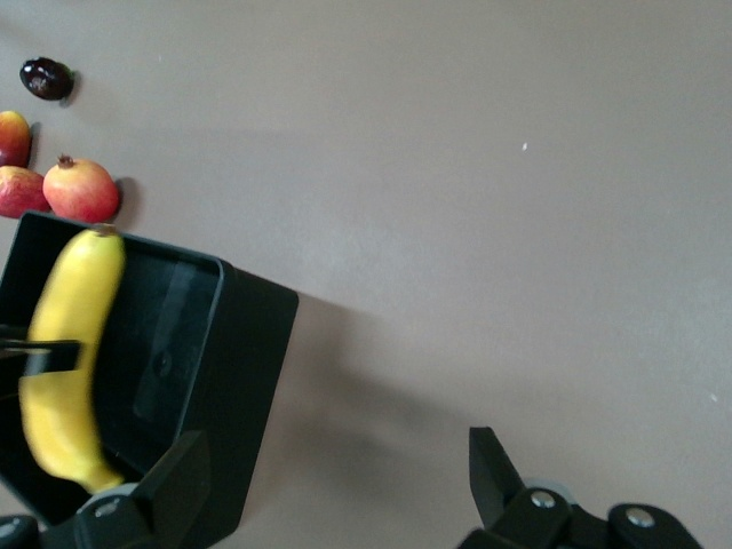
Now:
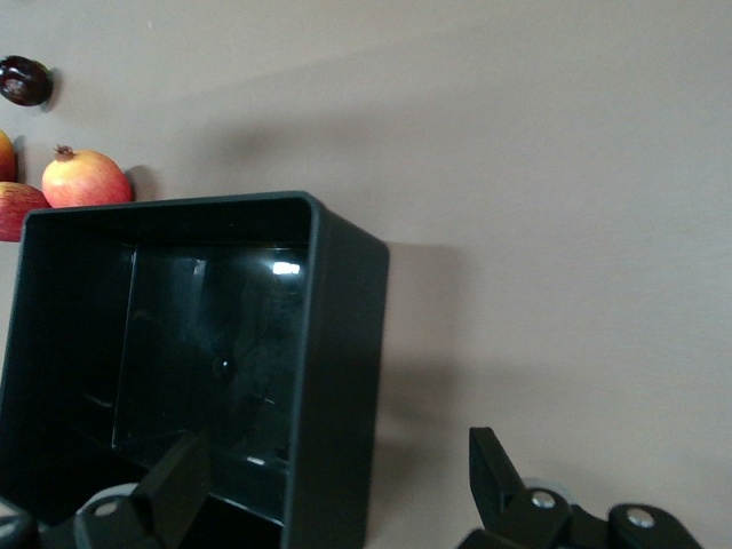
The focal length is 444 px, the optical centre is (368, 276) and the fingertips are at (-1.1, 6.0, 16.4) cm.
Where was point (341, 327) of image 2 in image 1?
[235, 360]
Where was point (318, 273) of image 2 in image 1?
[215, 323]
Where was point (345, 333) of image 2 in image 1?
[239, 364]
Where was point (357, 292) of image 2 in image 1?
[257, 334]
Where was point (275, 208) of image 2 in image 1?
[203, 261]
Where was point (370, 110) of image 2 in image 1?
[310, 182]
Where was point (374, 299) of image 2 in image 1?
[276, 339]
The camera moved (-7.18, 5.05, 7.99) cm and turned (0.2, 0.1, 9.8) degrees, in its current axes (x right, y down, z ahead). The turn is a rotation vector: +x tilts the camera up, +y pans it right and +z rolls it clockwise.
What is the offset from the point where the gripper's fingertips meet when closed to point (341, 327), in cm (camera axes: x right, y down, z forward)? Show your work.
In image 1: (235, 360)
Lens distortion: small
Without the rotation = (235, 360) rotated by (-0.2, -0.1, -9.8) degrees = (250, 383)
Shift in x = 250 − 341 = -91 px
Pixels from centre = 250 − 368 = -118 px
Depth = (focal length × move right − pixels from centre × move ahead) / shift = (444 × (-7.18) − (-118) × 7.99) / (-91) = (-3187.92 − (-942.82)) / (-91) = -2245.1 / (-91) = 24.7 cm
Right of the camera = (x − centre x) × depth / focal length = (341 − 368) × 24.7 / 444 = -1.5 cm
Down from the camera = (y − centre y) × depth / focal length = (327 − 276) × 24.7 / 444 = 2.8 cm
Offset = (right, down, depth) − fingertips = (-1.5, 2.8, 24.7) − (-1.1, 6.0, 16.4) = (-0.4, -3.2, 8.3) cm
Between the fingers? no
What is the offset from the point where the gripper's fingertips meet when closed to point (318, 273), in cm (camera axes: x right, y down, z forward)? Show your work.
In image 1: (215, 323)
Lens distortion: small
Without the rotation = (215, 323) rotated by (-0.2, -0.1, -9.8) degrees = (224, 350)
Shift in x = 224 − 318 = -94 px
Pixels from centre = 224 − 368 = -144 px
Depth = (focal length × move right − pixels from centre × move ahead) / shift = (444 × (-7.18) − (-144) × 7.99) / (-94) = (-3187.92 − (-1150.56)) / (-94) = -2037.36 / (-94) = 21.7 cm
Right of the camera = (x − centre x) × depth / focal length = (318 − 368) × 21.7 / 444 = -2.4 cm
Down from the camera = (y − centre y) × depth / focal length = (273 − 276) × 21.7 / 444 = -0.1 cm
Offset = (right, down, depth) − fingertips = (-2.4, -0.1, 21.7) − (-1.1, 6.0, 16.4) = (-1.3, -6.1, 5.3) cm
Between the fingers? no
